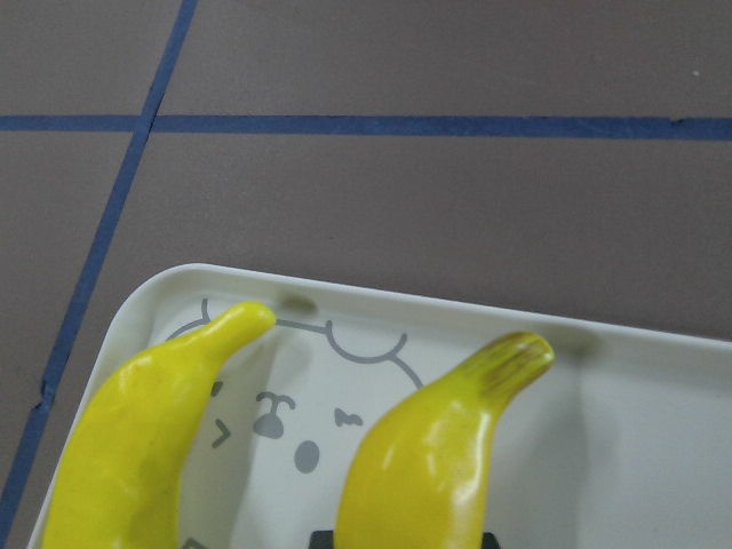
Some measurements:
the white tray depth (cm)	16.2
